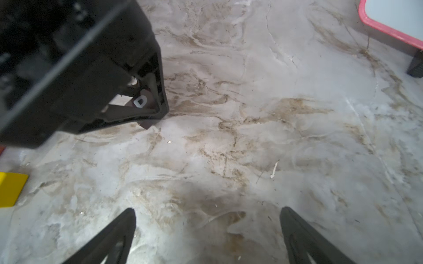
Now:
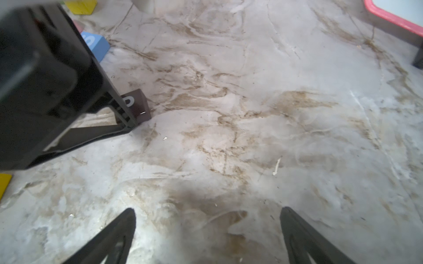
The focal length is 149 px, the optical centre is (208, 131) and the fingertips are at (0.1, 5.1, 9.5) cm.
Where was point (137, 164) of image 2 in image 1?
[143, 166]
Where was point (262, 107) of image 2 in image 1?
[261, 114]
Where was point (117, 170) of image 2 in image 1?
[124, 171]
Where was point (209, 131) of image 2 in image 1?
[210, 136]
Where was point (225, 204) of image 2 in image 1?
[225, 205]
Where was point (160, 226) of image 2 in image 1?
[164, 225]
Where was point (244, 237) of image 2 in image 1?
[242, 236]
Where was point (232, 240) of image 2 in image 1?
[231, 239]
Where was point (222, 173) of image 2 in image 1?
[222, 175]
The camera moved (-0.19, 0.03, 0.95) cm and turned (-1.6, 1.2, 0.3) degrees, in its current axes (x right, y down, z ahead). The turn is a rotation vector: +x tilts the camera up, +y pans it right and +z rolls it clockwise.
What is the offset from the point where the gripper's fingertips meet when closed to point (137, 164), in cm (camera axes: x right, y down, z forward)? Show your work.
In image 1: (143, 166)
Lens distortion: small
Without the rotation = (143, 166) rotated by (1.6, -1.2, -0.3) degrees = (140, 162)
Parallax in x = 140 - 137 = 3 px, too small to triangulate
Depth ~ 14.2 cm
Right of the camera = (x - centre x) * depth / focal length = (137 - 208) * 14.2 / 149 = -6.8 cm
Down from the camera = (y - centre y) * depth / focal length = (164 - 131) * 14.2 / 149 = 3.1 cm
From the fingertips = (right, down, depth) - fingertips = (-6.8, 3.1, 14.2) - (0.1, 5.1, 9.5) = (-6.9, -2.0, 4.7) cm
Between the fingers? no
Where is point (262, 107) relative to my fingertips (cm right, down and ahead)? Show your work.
In image 1: (261, 114)
Lens distortion: small
Without the rotation = (261, 114) rotated by (1.6, -1.2, -0.3) degrees = (258, 110)
Parallax in x = 258 - 262 = -4 px, too small to triangulate
Depth ~ 15.9 cm
Right of the camera ~ 5.8 cm
Down from the camera ~ -2.3 cm
From the fingertips = (right, down, depth) - fingertips = (5.8, -2.3, 15.9) - (0.1, 5.1, 9.5) = (5.7, -7.4, 6.4) cm
Between the fingers? no
